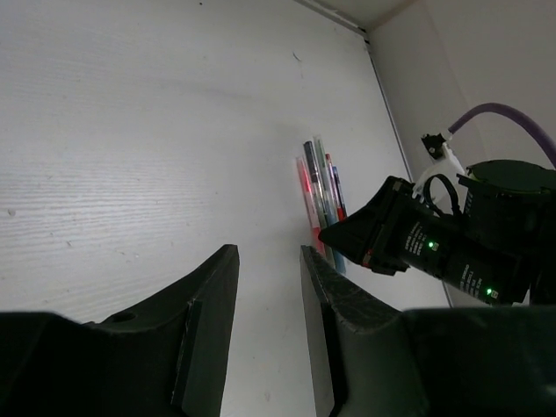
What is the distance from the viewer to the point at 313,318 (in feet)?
0.316

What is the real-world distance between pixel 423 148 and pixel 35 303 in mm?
725

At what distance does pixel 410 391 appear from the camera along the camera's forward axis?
0.035 m

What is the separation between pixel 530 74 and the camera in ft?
1.942

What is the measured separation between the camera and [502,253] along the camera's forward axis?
269 mm

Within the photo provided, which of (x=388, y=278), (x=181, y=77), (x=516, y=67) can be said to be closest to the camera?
(x=181, y=77)

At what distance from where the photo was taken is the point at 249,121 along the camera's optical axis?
42.2 cm

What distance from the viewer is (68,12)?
306 mm

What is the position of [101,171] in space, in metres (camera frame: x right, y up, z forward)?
(-0.147, 0.031, 0.286)

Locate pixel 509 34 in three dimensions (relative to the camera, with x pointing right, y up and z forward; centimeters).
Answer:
(41.4, 31.2, 61.0)

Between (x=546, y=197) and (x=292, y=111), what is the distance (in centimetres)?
33.0

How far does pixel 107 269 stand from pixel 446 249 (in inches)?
11.37

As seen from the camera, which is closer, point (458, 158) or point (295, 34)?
point (295, 34)

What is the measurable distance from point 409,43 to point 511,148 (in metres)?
0.311

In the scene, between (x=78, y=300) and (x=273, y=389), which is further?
(x=273, y=389)

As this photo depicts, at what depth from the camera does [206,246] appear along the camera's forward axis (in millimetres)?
333

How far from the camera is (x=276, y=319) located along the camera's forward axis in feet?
1.194

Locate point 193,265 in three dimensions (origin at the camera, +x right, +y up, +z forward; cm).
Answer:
(-7.8, -5.3, 31.8)

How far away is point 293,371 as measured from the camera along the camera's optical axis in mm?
359

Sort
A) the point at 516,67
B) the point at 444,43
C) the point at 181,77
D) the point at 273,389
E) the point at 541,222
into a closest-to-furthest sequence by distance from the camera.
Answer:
the point at 541,222 < the point at 273,389 < the point at 181,77 < the point at 516,67 < the point at 444,43

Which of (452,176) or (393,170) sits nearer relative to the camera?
(452,176)

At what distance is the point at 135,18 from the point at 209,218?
0.715 ft

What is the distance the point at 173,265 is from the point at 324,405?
24.8 cm
